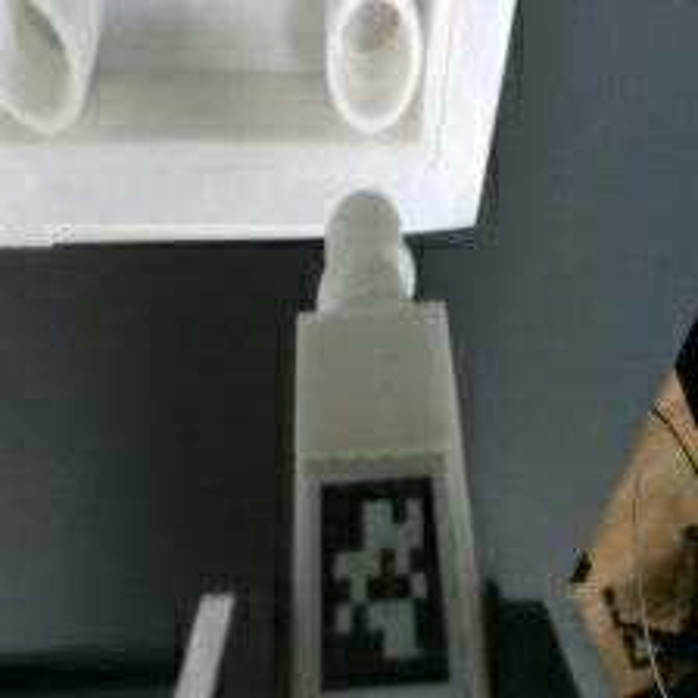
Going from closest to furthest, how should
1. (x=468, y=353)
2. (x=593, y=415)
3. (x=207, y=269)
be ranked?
(x=207, y=269)
(x=468, y=353)
(x=593, y=415)

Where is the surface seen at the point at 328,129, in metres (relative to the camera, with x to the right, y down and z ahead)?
(-0.010, -0.046, 0.186)

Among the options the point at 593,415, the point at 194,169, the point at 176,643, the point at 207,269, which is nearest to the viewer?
the point at 194,169

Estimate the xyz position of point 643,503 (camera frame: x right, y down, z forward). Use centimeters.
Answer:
(100.3, 31.2, 171.2)

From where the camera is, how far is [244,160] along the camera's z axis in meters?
0.184

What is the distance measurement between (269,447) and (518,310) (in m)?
0.158

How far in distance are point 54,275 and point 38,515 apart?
13.5 cm

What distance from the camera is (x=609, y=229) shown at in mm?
252

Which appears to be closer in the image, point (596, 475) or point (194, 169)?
point (194, 169)

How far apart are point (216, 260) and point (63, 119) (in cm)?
8.2

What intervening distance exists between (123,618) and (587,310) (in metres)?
0.366

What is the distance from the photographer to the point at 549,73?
0.211 m

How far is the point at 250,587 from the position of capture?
0.393 meters

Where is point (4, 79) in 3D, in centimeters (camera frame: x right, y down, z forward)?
(-11.8, -5.0, 16.6)

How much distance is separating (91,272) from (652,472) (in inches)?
70.97

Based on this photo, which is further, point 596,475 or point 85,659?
point 85,659

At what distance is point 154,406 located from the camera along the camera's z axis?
0.944 ft

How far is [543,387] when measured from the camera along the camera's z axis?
30.6cm

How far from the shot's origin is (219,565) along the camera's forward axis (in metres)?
0.374

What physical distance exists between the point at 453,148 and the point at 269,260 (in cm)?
10.0

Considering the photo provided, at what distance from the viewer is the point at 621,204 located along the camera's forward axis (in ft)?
0.804

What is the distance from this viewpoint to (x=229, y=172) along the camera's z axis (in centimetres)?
18.5

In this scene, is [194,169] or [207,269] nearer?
[194,169]
